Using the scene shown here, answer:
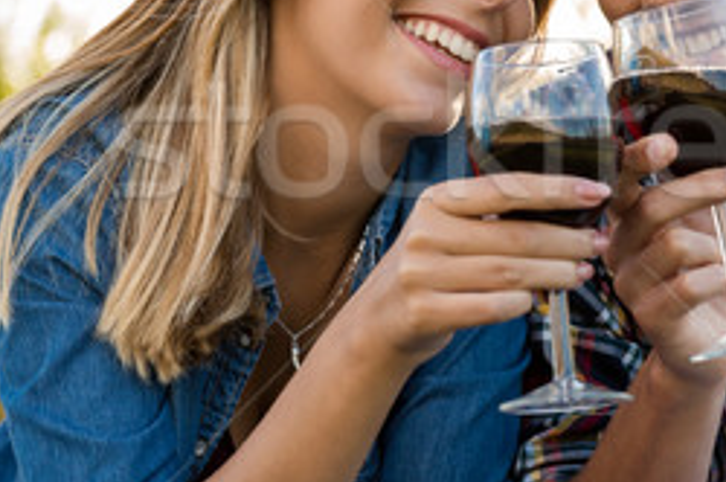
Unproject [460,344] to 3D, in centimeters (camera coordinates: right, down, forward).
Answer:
(21, 22, 325)

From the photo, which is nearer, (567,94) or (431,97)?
(567,94)

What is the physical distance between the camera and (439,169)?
3.50 meters

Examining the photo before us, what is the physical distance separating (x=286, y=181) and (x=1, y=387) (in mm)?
788

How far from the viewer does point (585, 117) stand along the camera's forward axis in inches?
89.5

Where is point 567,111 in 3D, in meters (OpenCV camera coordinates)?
(0.31, -0.20, 2.27)

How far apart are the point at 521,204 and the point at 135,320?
0.96 m

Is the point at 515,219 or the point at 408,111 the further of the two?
the point at 408,111

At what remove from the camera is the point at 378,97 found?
316 centimetres

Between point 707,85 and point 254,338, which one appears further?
point 254,338

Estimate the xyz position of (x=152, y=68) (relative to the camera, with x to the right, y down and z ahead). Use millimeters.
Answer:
(-473, -392, 3419)

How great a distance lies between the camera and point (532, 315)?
11.2ft

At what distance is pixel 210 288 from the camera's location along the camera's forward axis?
10.1 feet

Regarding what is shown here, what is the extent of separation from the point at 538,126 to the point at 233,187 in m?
1.04

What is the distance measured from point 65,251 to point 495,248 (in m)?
1.05

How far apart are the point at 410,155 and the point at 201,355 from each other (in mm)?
762

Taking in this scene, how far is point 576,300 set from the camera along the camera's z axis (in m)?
3.47

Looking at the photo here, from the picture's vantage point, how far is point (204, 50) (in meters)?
3.27

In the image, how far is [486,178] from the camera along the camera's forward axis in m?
2.26

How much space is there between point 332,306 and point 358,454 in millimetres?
1008

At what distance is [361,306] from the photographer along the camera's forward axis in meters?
2.46
